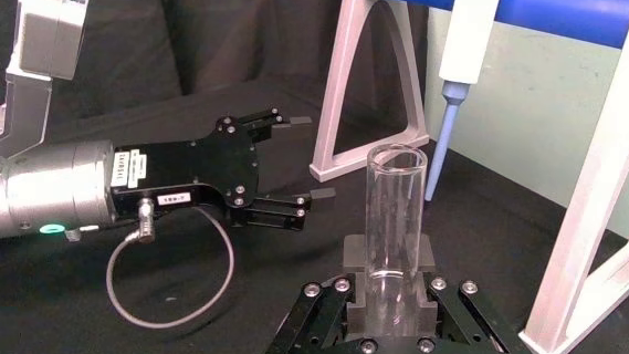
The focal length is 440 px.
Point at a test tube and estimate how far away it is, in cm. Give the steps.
Location: (394, 178)
Edges: (366, 239), (419, 240)
Apparent size = sqrt((419 - 366)^2 + (240 - 239)^2) = 53 px
Actual size ≈ 1.7 cm
Distance = focal length * actual size / apparent size = 440 * 1.7 / 53 = 14.1 cm
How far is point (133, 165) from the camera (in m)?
0.294
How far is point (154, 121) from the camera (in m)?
0.636
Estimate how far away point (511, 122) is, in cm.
84.7
